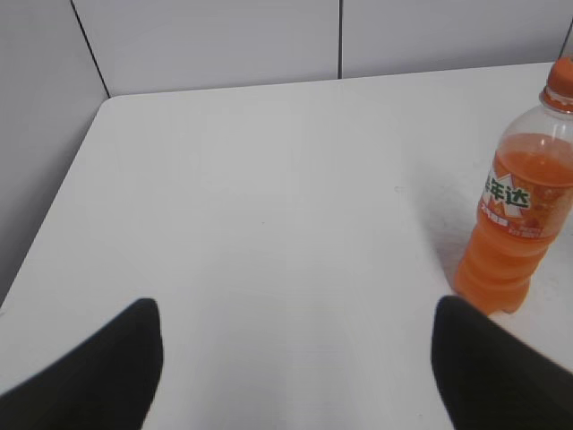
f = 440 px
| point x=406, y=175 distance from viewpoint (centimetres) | 56 |
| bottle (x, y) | x=520, y=224 |
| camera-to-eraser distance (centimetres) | No eraser in view. |
